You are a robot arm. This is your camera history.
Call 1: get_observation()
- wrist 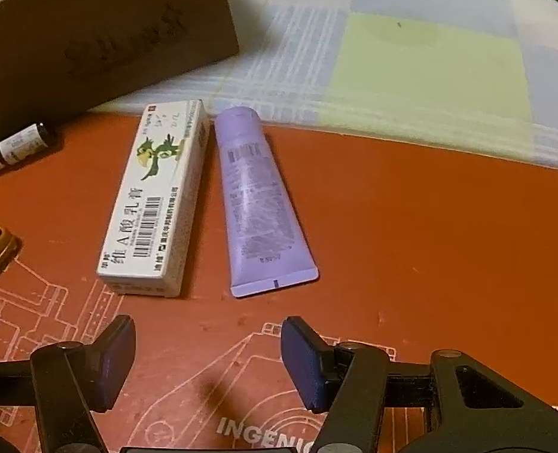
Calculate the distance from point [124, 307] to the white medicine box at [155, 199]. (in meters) ~0.063 metres
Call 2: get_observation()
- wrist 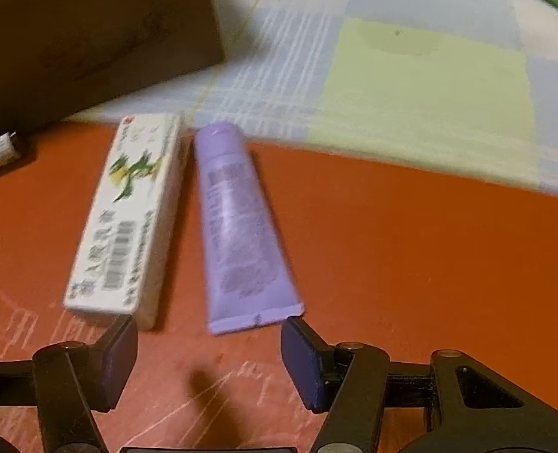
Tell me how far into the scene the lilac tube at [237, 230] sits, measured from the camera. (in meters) ~0.222 metres
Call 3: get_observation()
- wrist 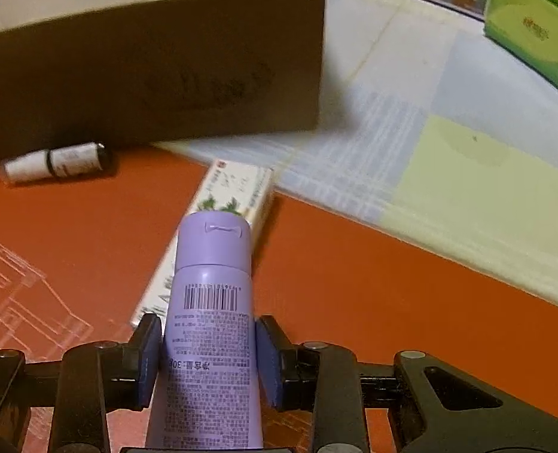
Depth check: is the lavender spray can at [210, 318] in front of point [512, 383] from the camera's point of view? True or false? True
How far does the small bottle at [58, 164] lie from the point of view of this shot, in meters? ~0.292 metres
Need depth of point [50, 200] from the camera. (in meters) ~0.294 metres
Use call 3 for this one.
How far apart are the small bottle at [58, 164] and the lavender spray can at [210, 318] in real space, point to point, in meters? ~0.225 metres
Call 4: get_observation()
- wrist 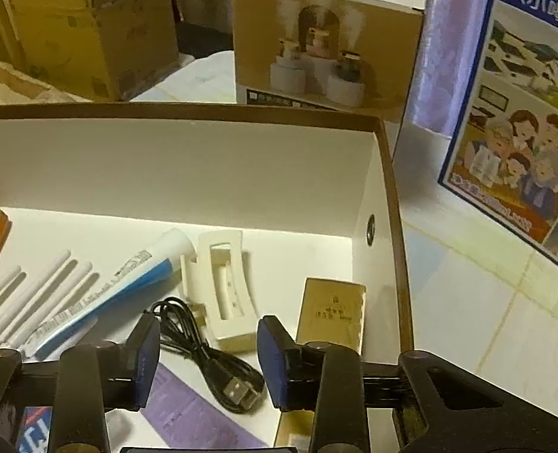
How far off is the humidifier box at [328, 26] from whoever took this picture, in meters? ~0.273 metres
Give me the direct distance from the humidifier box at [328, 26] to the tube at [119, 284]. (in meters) ~0.220 metres
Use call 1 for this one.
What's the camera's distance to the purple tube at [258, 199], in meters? ~0.243 metres
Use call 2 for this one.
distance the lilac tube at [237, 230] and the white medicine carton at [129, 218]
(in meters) ~0.055 metres
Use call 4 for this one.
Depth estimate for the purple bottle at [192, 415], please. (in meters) ~0.244 metres
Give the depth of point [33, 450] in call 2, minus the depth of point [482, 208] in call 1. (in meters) -0.069 metres
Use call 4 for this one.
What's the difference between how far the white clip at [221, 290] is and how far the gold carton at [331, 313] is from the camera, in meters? ~0.047 metres
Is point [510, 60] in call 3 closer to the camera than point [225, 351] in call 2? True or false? False
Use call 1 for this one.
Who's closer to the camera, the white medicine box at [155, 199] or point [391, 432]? Point [391, 432]
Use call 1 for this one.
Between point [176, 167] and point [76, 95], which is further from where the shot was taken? Point [76, 95]
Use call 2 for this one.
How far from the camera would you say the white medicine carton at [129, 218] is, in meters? ~0.218 metres
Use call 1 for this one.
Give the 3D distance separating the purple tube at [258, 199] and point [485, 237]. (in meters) ~0.131 metres
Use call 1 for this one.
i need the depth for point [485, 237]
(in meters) ~0.235 metres
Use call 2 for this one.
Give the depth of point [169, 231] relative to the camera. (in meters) ~0.234 metres
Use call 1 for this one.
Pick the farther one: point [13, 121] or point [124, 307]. Point [13, 121]
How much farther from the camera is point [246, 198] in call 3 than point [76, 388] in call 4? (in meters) 0.192 metres
